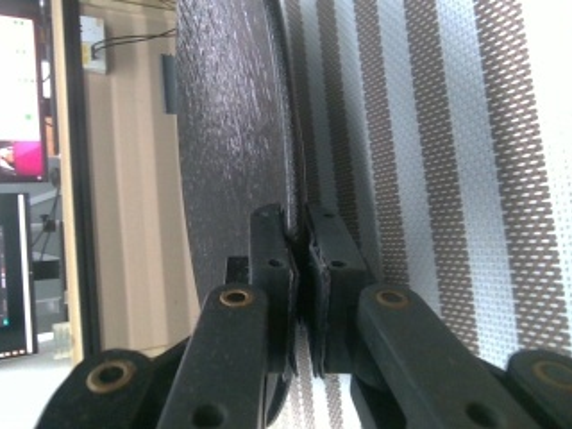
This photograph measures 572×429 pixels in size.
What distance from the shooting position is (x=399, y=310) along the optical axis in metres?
0.067

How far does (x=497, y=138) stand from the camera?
0.344 feet

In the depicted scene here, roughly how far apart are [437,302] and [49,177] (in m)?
1.574

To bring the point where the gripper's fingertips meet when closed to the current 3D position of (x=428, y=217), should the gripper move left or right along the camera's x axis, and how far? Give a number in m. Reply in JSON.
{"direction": "right", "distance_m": 0.044}

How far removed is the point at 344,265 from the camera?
0.260 feet

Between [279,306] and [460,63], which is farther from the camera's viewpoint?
[460,63]

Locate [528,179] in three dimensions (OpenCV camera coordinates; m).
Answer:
(0.059, -0.008, 0.099)

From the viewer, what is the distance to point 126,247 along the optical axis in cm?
118.7

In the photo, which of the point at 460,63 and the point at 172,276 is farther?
the point at 172,276

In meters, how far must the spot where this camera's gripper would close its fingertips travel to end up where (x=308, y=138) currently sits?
0.078

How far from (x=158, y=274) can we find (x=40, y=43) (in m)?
0.984

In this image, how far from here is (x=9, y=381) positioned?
1.125 m

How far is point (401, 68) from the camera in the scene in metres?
0.131

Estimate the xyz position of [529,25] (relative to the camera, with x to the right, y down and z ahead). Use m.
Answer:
(0.058, -0.045, 0.097)

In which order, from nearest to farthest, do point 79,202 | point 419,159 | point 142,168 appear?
point 419,159 < point 79,202 < point 142,168

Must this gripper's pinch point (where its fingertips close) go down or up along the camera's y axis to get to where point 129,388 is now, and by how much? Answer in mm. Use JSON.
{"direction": "down", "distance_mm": 17}

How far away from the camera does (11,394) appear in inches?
40.95

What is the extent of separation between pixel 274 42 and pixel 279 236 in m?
0.050

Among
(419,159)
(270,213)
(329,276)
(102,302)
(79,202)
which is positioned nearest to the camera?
(329,276)

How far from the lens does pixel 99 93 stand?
118.7 cm

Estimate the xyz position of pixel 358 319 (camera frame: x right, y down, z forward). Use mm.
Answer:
(13, 19, 73)

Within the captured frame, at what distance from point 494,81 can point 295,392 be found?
168 mm

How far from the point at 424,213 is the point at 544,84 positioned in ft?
0.152

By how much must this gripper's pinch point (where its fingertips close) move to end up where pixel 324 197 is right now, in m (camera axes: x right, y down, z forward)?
(0.017, -0.015, 0.057)

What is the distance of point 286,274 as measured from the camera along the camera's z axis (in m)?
0.079

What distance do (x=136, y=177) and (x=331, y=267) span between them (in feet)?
4.132

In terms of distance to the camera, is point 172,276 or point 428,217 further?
point 172,276
